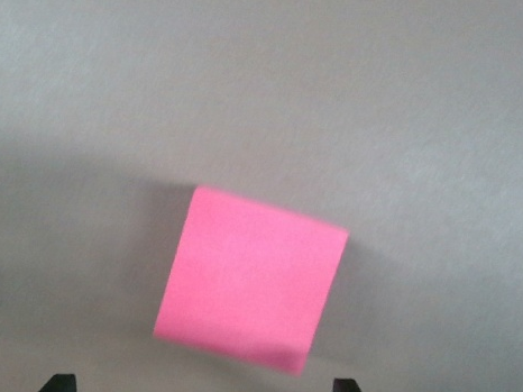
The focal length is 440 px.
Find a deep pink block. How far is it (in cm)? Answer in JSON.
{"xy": [255, 265], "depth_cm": 16.1}
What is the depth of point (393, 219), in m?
0.22
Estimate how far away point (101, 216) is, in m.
0.22
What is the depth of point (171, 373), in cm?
22.7
